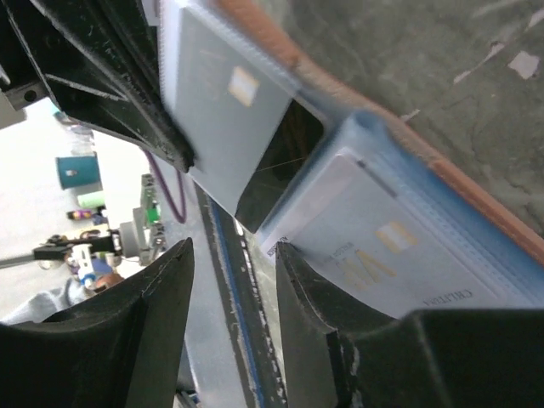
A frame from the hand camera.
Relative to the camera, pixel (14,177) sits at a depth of 2.506 metres.
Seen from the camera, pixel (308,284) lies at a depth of 0.097 metres.
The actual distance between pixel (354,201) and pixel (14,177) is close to 3.055 metres.
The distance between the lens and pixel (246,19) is 0.098 metres.
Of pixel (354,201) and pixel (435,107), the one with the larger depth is pixel (435,107).
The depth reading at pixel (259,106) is 0.106 metres.
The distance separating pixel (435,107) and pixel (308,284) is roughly 0.080 metres.
